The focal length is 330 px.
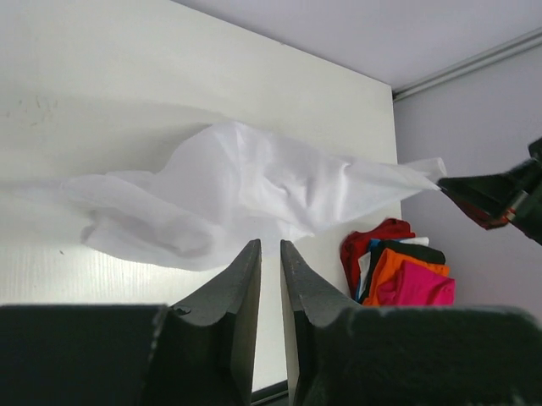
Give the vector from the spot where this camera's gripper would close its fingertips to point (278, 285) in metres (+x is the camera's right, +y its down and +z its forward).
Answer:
(0.012, 0.135, 0.506)

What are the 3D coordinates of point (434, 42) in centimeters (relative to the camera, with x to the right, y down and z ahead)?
(36.3, -37.4, 74.1)

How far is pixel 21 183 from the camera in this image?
430mm

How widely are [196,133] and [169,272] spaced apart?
0.244 meters

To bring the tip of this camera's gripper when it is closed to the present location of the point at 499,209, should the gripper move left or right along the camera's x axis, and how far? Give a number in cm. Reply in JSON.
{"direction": "right", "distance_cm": 29.4}

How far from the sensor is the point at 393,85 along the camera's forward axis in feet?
3.141

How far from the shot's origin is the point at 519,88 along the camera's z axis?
749 millimetres

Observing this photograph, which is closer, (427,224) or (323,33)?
(323,33)

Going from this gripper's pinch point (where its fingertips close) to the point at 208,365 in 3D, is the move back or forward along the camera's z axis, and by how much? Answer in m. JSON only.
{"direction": "back", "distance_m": 0.096}

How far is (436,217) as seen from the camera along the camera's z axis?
0.897m

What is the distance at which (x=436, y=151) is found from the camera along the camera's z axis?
35.51 inches

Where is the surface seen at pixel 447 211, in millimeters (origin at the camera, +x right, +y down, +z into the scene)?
(461, 7, 872)

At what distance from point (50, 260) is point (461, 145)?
0.915 meters

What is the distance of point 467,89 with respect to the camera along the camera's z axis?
842 millimetres

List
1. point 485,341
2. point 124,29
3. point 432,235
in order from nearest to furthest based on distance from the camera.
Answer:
point 485,341, point 124,29, point 432,235

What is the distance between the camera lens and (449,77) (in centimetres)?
87.0

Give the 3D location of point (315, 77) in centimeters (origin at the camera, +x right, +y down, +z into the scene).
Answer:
(10.0, -30.8, 77.9)

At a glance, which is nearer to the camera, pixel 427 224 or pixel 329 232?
pixel 329 232

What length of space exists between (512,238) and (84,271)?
2.824 ft

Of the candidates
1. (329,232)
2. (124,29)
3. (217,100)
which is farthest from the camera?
(329,232)

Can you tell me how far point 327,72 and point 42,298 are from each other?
0.728 metres

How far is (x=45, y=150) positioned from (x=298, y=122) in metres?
0.476

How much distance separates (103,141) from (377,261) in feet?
1.886

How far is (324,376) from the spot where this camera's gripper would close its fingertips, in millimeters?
96

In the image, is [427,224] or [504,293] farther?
[427,224]

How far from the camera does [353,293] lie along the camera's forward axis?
77.1cm

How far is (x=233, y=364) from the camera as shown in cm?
6.8
